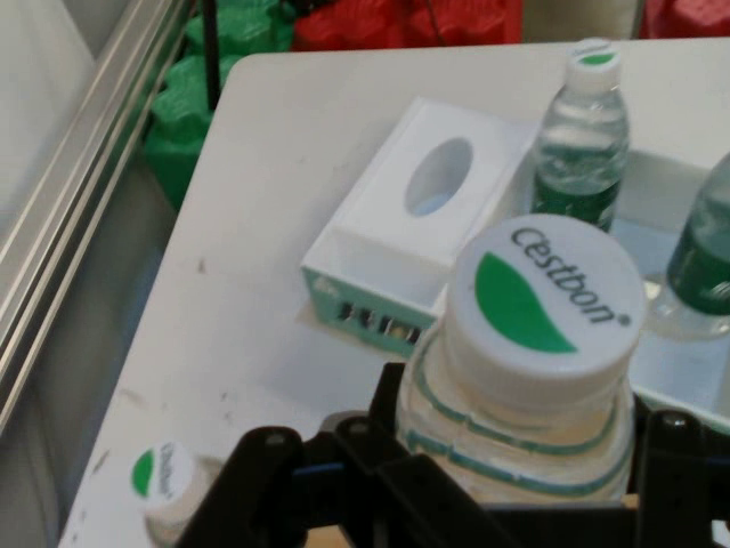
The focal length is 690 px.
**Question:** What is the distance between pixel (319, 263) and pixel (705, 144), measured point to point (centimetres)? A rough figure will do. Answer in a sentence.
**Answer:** A string stretched from pixel (319, 263) to pixel (705, 144) would measure 37 centimeters.

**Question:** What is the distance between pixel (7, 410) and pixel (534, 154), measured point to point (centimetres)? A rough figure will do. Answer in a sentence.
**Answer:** A string stretched from pixel (7, 410) to pixel (534, 154) would measure 49 centimeters.

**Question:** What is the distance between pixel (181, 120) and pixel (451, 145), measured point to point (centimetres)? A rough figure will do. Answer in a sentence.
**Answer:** A string stretched from pixel (181, 120) to pixel (451, 145) would measure 41 centimeters.

